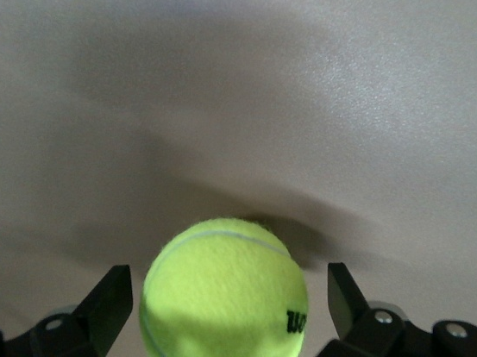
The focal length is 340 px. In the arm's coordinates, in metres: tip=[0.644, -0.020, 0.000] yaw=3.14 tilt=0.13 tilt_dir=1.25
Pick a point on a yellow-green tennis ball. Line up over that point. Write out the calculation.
Yellow-green tennis ball: at (226, 294)
Spot straight below the gripper: (231, 268)
Offset right in the image ≈ 0.004 m
Offset up in the image ≈ 0.023 m, ignoring height (the point only appears below the landing spot because of the viewpoint)
Image right, in the arm's axes = (cos(yaw), sin(yaw)) = (cos(3.14), sin(3.14)) = (-1.000, 0.002)
Image up, in the arm's axes = (-sin(yaw), cos(yaw)) = (-0.002, -1.000)
Move = offset right · image right + offset up · image up = 0.004 · (-1.000, 0.002) + 0.023 · (-0.002, -1.000) = (-0.004, -0.023) m
Goal = tip + move = (0.644, -0.020) + (-0.004, -0.023) = (0.640, -0.043) m
Distance to move = √((-0.004)² + (-0.023)²) = 0.023 m
Lined up already (within 0.02 m)? 0.023 ≥ 0.02, so no
